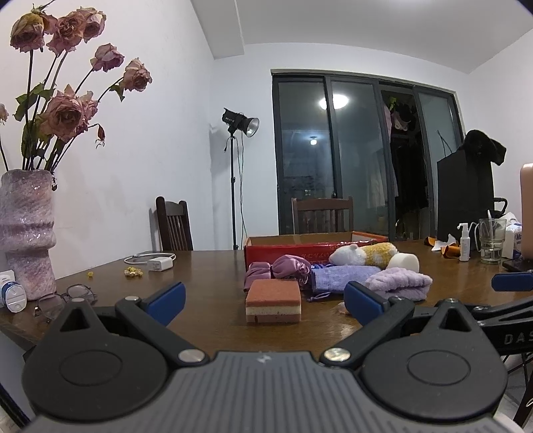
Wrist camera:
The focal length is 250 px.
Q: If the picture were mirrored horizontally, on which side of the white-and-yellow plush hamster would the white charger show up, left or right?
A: right
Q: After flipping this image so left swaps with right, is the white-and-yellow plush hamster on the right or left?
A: left
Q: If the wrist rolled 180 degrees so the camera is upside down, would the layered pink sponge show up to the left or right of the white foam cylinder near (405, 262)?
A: right
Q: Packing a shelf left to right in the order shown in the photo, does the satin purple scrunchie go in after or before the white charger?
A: after
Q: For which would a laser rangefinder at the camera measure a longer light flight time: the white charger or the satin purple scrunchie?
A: the white charger
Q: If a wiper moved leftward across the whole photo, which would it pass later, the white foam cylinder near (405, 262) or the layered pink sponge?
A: the layered pink sponge
